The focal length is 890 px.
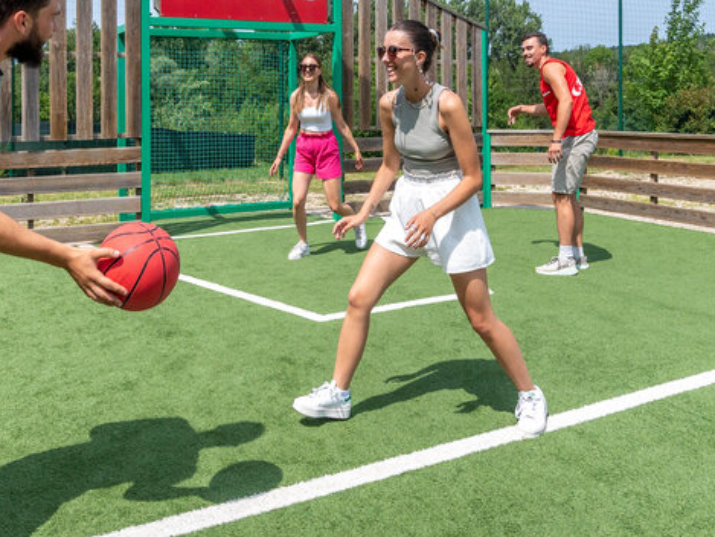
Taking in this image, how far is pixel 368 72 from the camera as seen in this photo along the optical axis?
506 inches

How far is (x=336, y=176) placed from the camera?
9071 mm

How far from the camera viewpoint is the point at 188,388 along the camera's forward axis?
485 centimetres

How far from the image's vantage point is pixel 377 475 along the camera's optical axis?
3.74 meters

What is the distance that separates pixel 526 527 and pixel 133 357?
293 centimetres

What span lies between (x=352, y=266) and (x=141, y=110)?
13.2 ft

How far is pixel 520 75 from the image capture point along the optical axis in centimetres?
5121

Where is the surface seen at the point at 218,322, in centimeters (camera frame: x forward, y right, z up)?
(632, -100, -38)

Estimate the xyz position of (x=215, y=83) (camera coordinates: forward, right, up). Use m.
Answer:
(12.82, -2.10, 2.74)

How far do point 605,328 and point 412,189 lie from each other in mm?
2541

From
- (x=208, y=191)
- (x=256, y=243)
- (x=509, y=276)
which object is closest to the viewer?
(x=509, y=276)

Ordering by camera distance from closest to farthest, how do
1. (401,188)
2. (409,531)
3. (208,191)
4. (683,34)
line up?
(409,531) < (401,188) < (208,191) < (683,34)

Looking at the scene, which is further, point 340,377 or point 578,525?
point 340,377

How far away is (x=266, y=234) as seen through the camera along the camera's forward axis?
10.9 meters

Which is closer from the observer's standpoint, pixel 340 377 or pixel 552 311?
pixel 340 377

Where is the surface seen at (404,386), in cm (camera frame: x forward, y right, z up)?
(493, 25, -63)

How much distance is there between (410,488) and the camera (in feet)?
11.9

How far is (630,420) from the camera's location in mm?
4404

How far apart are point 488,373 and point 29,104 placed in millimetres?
7146

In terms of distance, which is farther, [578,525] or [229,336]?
[229,336]

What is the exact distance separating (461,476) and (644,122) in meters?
33.9

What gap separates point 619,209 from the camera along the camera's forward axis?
12.2 metres

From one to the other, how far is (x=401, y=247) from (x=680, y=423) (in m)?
1.56
